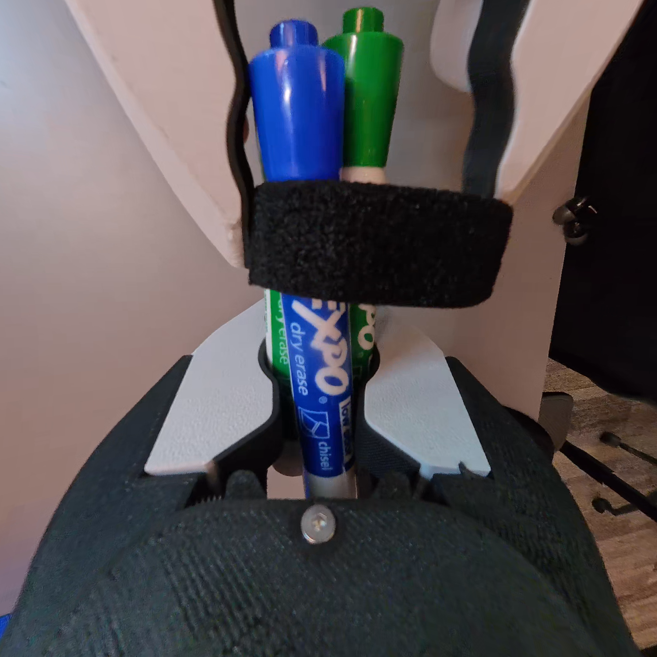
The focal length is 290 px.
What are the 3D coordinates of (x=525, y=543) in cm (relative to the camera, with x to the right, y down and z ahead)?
(3.4, 3.7, 5.3)

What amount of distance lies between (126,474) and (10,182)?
19.9cm

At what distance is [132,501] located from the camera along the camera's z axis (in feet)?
0.184

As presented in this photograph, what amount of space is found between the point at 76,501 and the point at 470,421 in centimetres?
8.6

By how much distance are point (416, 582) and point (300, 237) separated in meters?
0.059

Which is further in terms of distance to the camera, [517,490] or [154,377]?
[154,377]

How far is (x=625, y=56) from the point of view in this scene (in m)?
0.185

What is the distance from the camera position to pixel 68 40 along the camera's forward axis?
14.2 centimetres

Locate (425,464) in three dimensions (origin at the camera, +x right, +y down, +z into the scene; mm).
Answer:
(21, 29, 64)

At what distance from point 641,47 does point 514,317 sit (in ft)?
0.576

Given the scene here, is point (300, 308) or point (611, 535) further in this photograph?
point (611, 535)

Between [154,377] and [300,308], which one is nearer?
[300,308]

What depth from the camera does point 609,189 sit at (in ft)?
0.655

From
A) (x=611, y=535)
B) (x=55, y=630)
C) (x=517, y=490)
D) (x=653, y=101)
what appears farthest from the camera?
(x=611, y=535)

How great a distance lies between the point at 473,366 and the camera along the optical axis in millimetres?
249

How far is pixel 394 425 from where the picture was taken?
72 mm

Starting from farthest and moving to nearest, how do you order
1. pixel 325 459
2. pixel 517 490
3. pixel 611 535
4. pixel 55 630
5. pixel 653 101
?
1. pixel 611 535
2. pixel 653 101
3. pixel 325 459
4. pixel 517 490
5. pixel 55 630

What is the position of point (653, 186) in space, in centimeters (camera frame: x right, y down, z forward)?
(19.4, -8.5, 18.0)

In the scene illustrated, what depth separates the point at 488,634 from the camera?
1.60 inches

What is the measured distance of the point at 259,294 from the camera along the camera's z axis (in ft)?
0.657

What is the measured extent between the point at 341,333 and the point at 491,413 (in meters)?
0.044

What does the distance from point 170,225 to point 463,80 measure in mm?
166

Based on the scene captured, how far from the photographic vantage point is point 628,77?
0.184m
